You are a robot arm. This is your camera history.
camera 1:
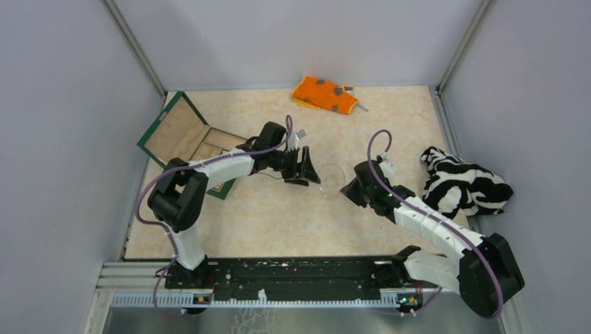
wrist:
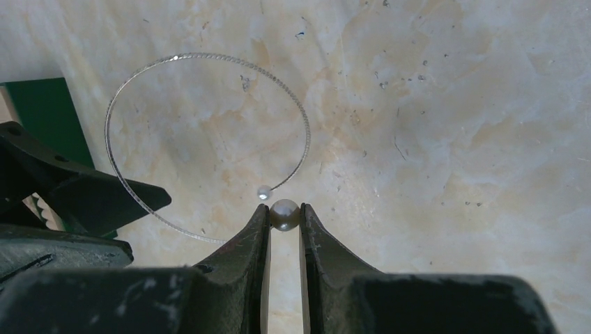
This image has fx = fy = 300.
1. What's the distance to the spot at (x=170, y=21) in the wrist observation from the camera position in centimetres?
Approx. 24.3 cm
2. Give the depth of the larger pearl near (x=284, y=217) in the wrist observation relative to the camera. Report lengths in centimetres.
Approx. 14.2 cm
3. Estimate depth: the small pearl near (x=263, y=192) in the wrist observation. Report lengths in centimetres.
Approx. 24.9 cm
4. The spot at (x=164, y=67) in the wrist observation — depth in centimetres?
Approx. 26.6 cm
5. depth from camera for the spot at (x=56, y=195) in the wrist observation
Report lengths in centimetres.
Approx. 20.8 cm
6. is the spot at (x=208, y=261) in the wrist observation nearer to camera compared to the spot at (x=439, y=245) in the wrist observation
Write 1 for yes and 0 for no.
1
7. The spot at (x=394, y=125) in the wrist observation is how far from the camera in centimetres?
Approx. 17.5 cm
